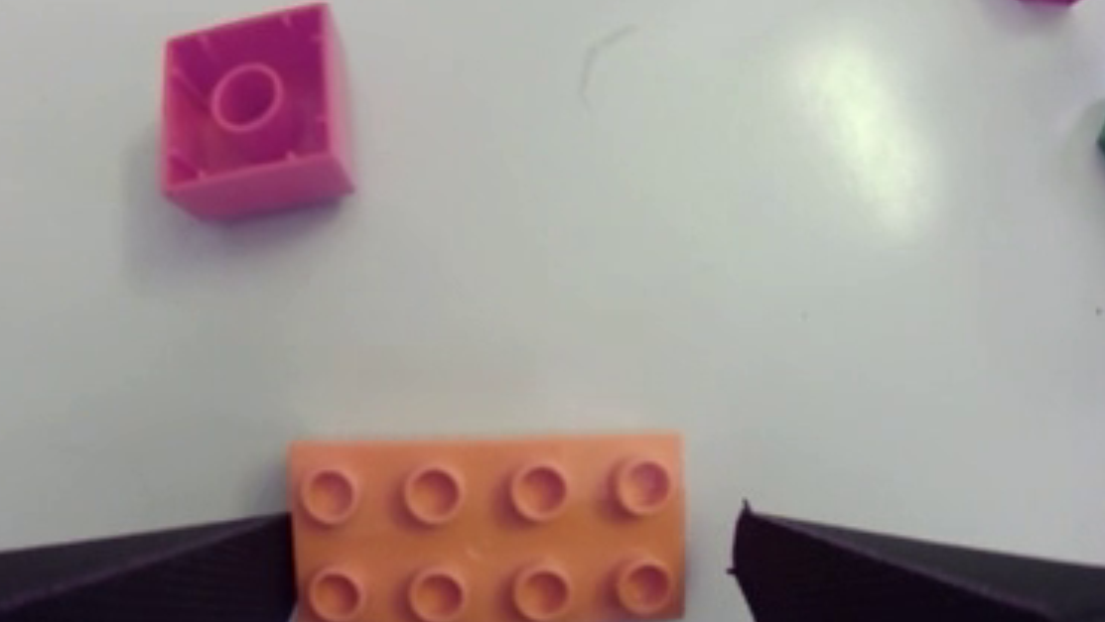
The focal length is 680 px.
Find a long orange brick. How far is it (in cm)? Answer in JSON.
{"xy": [519, 534], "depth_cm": 10.4}
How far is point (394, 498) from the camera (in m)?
0.104
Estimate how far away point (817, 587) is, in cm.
7.9
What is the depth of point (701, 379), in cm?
12.5
